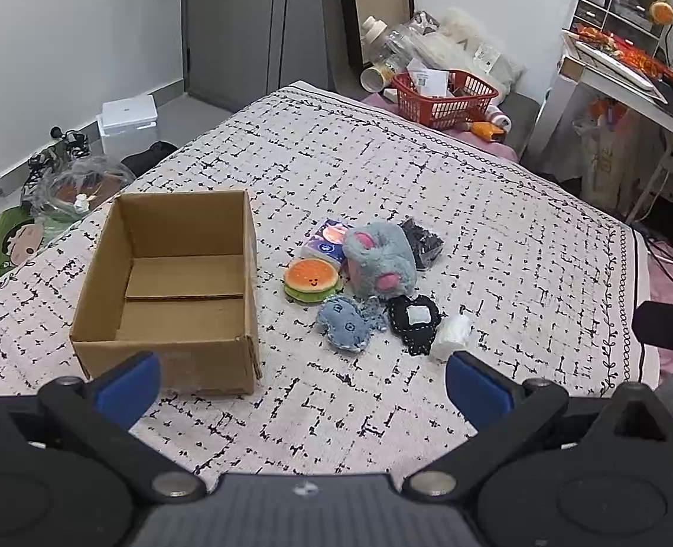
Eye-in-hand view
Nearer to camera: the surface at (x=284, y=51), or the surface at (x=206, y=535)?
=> the surface at (x=206, y=535)
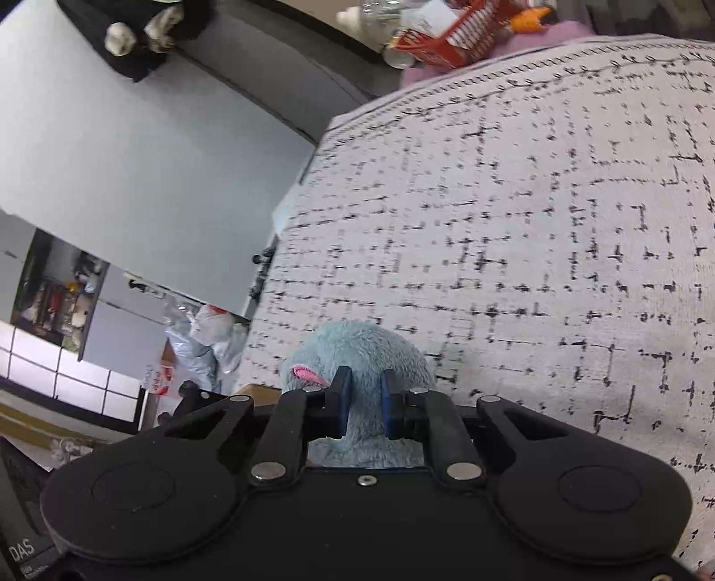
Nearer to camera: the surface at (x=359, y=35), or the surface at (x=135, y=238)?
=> the surface at (x=359, y=35)
